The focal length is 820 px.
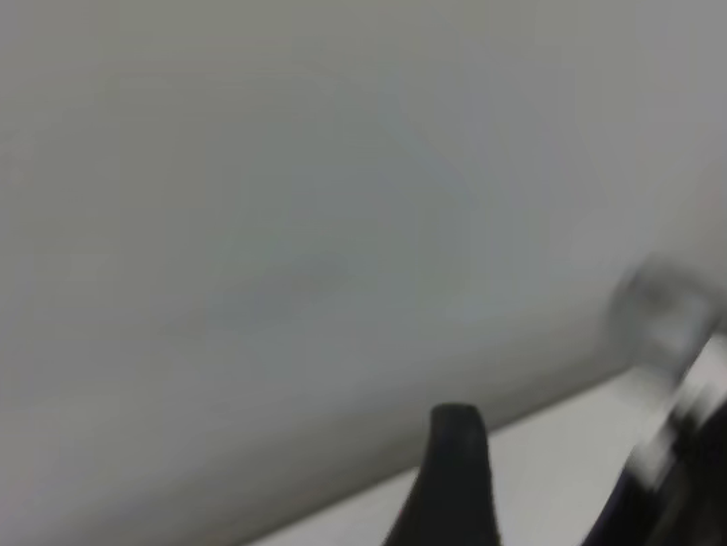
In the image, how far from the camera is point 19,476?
0.509 m

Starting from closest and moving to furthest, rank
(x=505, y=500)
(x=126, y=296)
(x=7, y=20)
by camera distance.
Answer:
(x=7, y=20), (x=126, y=296), (x=505, y=500)

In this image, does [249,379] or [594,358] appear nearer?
[249,379]

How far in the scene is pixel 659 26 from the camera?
59.3 centimetres

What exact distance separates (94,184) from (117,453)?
207mm

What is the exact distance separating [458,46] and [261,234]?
6.49 inches

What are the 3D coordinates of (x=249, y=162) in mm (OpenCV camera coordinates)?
(-64, -62, 463)

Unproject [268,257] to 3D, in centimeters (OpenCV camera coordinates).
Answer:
(-5.9, -1.0, 51.4)

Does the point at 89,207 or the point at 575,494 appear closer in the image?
the point at 89,207

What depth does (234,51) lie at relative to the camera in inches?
16.49

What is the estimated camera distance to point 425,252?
0.596 m

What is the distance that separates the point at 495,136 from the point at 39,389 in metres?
0.330

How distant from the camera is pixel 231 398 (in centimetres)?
57.3

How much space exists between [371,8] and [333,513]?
37.8 centimetres

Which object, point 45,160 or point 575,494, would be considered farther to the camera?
point 575,494

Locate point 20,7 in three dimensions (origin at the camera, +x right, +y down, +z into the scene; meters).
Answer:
(-0.142, -0.111, 0.352)

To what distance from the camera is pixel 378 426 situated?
69.7cm

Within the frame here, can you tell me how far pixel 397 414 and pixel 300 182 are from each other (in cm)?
28.2

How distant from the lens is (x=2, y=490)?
0.509 meters

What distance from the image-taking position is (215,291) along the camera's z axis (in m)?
0.506

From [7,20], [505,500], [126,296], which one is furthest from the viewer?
[505,500]

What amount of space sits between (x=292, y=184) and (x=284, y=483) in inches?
11.25

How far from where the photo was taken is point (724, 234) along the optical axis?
853mm
